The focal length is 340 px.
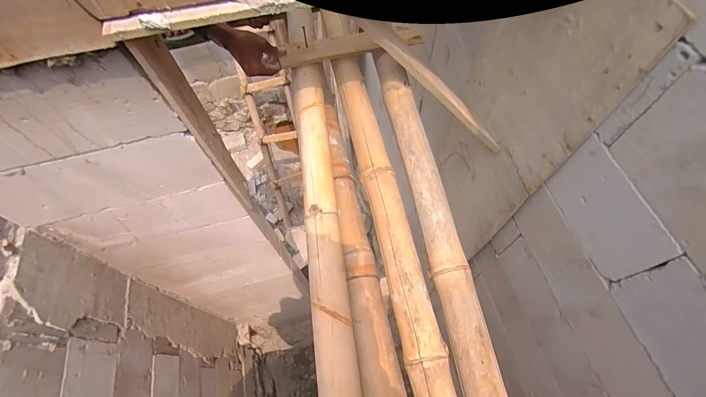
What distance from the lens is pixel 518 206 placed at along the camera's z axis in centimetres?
90.4

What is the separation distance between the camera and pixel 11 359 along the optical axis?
736 millimetres

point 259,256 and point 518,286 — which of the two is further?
point 259,256

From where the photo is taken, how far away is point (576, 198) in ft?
2.367

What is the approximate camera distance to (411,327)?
0.527m

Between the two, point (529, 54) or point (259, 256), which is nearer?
point (529, 54)

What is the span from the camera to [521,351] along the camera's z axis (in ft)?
3.821

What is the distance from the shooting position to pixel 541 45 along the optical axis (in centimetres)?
70.7

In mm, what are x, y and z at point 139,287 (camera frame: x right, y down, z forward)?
(-787, 328, 1244)

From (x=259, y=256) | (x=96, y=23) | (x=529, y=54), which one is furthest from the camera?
(x=259, y=256)

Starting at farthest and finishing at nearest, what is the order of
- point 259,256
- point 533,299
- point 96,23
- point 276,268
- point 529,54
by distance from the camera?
point 276,268
point 259,256
point 533,299
point 529,54
point 96,23

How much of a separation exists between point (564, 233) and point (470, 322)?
0.424 m

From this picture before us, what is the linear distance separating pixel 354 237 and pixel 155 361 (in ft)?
3.608

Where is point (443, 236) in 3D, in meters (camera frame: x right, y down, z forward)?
(0.154, 0.065, 0.575)

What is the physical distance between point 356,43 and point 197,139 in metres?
0.397

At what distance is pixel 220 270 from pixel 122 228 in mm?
495

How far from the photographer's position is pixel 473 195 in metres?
1.161

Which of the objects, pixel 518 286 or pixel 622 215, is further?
pixel 518 286

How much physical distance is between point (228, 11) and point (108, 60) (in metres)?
0.214

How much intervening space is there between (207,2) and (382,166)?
373mm

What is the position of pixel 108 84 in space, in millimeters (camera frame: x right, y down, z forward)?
(-403, -187, 557)

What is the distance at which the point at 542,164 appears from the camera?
2.574 ft

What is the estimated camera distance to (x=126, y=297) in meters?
1.165
